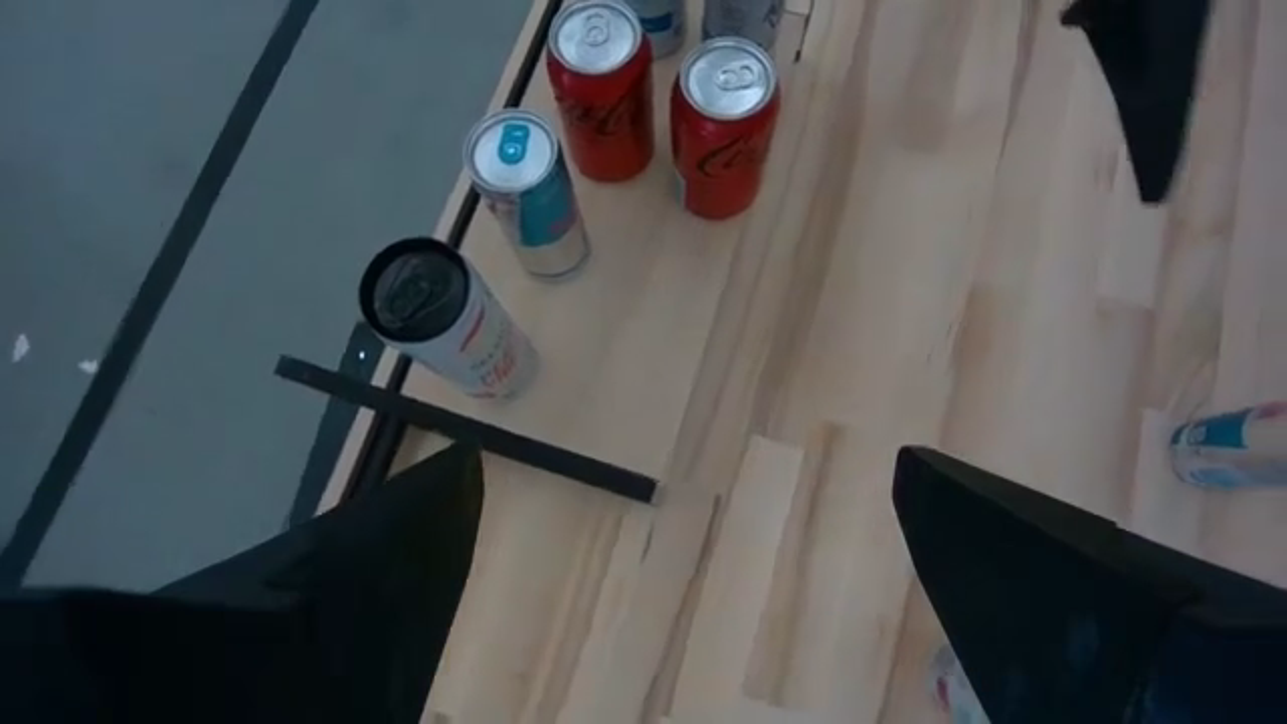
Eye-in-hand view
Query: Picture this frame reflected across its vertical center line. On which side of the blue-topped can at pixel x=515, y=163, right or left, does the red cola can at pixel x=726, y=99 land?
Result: Left.
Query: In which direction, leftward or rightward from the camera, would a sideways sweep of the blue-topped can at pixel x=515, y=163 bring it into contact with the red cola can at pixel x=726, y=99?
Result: Rightward.
